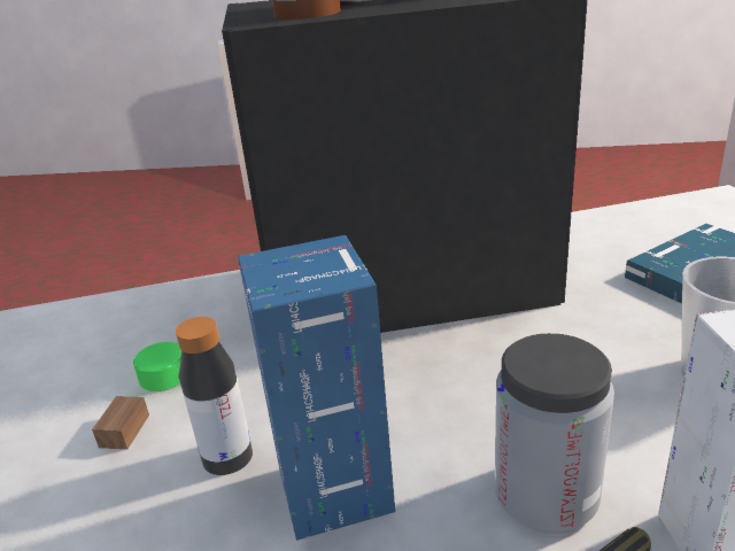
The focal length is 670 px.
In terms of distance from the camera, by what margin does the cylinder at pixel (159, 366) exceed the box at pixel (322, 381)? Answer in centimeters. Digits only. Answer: 21.6
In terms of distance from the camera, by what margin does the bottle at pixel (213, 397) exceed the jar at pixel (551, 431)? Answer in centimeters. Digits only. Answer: 8.5
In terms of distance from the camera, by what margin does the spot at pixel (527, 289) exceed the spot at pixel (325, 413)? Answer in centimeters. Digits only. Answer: 27.1
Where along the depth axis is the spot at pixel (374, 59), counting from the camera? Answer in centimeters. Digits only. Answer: 57.2
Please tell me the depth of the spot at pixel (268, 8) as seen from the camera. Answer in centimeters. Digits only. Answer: 64.6
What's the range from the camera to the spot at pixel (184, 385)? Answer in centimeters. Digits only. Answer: 50.7
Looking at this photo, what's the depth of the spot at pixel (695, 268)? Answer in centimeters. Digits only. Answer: 58.7
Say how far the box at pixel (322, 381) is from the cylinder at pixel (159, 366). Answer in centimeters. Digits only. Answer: 27.5
